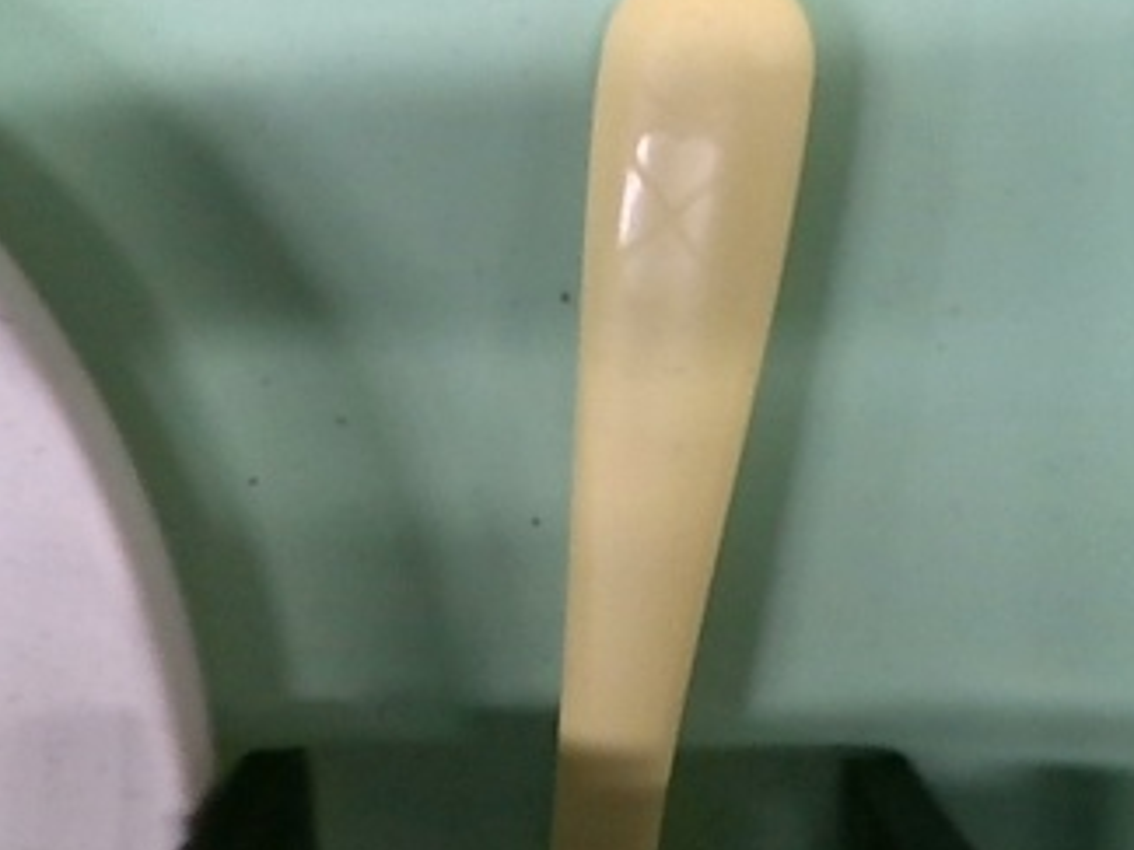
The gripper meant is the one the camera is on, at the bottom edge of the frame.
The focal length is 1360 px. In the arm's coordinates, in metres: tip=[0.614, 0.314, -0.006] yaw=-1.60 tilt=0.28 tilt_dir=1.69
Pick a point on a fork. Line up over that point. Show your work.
Fork: at (712, 57)
Going straight down, the gripper lands at: (588, 809)
Error right in the picture ≈ 0.020 m
Error up in the picture ≈ 0.089 m
Picture right, in the arm's axes = (cos(yaw), sin(yaw)) = (cos(-1.60), sin(-1.60)) = (-0.029, -1.000)
Picture up, in the arm's axes = (-sin(yaw), cos(yaw)) = (1.000, -0.029)
Move = error right × picture right + error up × picture up = 0.020 × (-0.029, -1.000) + 0.089 × (1.000, -0.029) = (0.088, -0.023) m
Target = tip + move = (0.614, 0.314) + (0.088, -0.023) = (0.702, 0.291) m
Distance to move = √(0.088² + (-0.023)²) = 0.091 m
Lined up already (within 0.02 m)? 0.091 ≥ 0.02, so no
